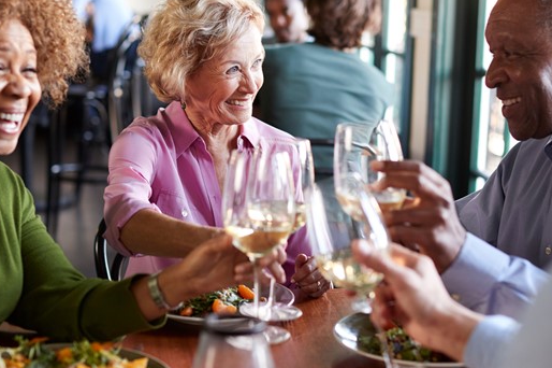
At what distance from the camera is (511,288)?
1615 mm

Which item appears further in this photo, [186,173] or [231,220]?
[186,173]

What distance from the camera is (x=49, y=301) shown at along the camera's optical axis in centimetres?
173

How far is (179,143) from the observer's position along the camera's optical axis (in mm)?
2339

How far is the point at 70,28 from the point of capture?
1.81 metres

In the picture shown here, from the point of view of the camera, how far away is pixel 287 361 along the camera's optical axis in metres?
1.55

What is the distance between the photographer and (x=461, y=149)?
4.38 metres

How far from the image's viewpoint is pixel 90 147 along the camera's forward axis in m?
8.73

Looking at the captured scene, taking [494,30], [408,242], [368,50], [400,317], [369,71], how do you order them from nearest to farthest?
[400,317] → [408,242] → [494,30] → [369,71] → [368,50]

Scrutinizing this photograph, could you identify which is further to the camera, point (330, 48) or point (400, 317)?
point (330, 48)

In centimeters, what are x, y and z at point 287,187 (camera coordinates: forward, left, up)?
(145, -2, -1)

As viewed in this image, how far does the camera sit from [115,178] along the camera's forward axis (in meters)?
2.19

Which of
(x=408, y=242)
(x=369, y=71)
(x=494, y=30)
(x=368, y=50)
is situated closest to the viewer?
(x=408, y=242)

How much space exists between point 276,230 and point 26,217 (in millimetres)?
584

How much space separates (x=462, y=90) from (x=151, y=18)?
215 centimetres

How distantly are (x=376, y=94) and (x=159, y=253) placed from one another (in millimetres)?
2244

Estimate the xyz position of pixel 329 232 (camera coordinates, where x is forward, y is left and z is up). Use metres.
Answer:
(1.37, -0.07, -0.07)

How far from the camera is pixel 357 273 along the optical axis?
4.36 feet

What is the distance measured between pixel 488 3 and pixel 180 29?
2.08 meters

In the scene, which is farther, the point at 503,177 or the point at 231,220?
the point at 503,177

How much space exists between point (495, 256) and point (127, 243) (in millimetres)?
803

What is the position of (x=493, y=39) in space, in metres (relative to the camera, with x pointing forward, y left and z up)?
(2.08, -0.46, 0.31)

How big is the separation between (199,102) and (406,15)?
2.50 m
